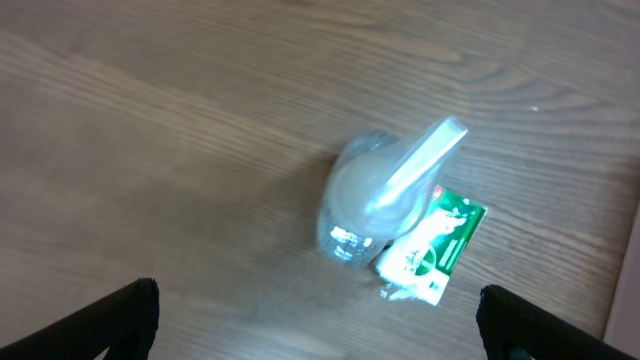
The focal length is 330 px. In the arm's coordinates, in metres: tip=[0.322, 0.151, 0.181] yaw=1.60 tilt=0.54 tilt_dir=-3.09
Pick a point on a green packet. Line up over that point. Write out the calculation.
Green packet: pixel (416, 264)
Where the gripper would land: (322, 238)
Gap right in the picture ~ 0.074 m
Gap up in the picture ~ -0.017 m
Picture right, in the arm's axes = (cos(yaw), sin(yaw)) = (cos(1.60), sin(1.60)) = (-0.029, 1.000)
Picture up, in the arm's axes = (-sin(yaw), cos(yaw)) = (-1.000, -0.029)
Move = gap right * picture right + gap up * picture up = 0.074 * (-0.029, 1.000) + (-0.017) * (-1.000, -0.029) = (0.015, 0.074) m
Target = tip + move = (0.322, 0.151) + (0.015, 0.074) = (0.337, 0.225) m
Length of the move = sqrt(0.015**2 + 0.074**2) = 0.076 m
Lined up to begin with (within 0.02 m)? 0.076 >= 0.02, so no
